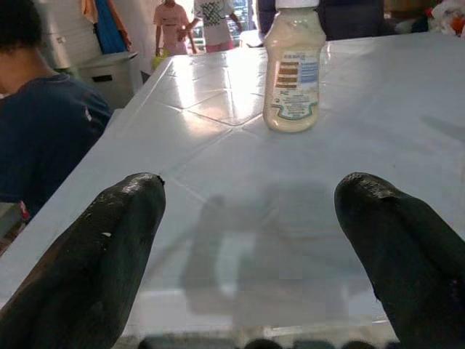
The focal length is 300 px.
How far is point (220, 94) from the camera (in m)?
0.503
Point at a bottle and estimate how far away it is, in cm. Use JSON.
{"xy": [293, 69], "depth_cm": 28.1}
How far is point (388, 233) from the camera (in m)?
0.074
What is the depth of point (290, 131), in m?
0.330
